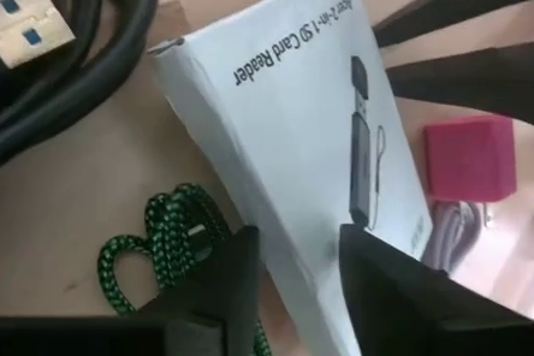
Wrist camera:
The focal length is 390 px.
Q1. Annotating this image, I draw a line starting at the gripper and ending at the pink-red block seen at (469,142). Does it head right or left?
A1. right

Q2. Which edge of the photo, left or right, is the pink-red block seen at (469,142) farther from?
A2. left

